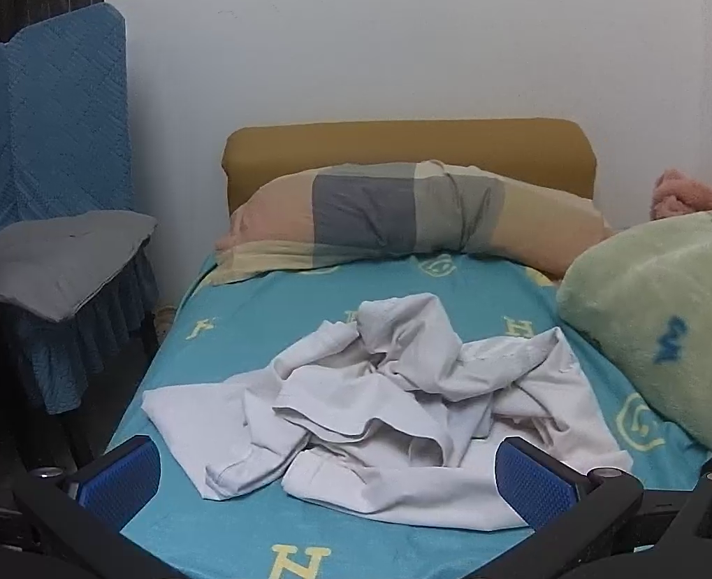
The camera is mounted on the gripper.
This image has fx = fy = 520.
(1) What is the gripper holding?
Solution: The gripper isn't holding anything.
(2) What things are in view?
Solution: Bed, pillow, crumpled pale garment, green plush item, blue-covered chair, grey cushion
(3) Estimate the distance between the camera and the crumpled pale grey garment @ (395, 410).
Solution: around 40.0 centimeters
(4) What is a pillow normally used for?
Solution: Resting the head on
